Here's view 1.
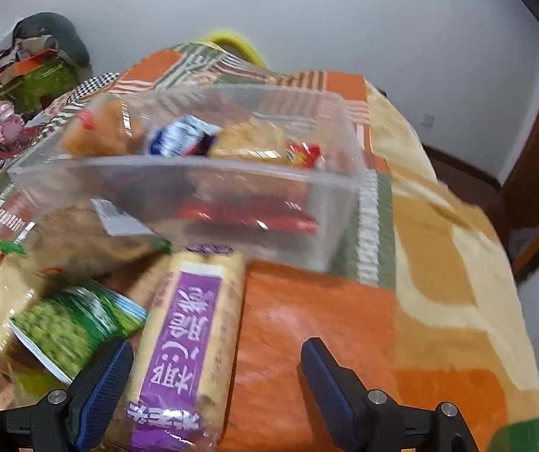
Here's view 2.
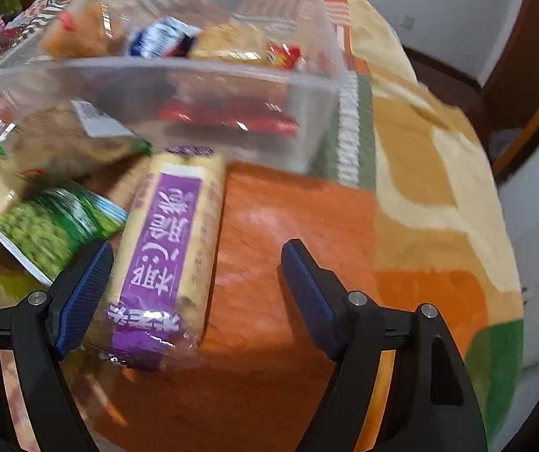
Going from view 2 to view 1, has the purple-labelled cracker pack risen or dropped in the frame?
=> dropped
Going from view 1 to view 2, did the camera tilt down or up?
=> down
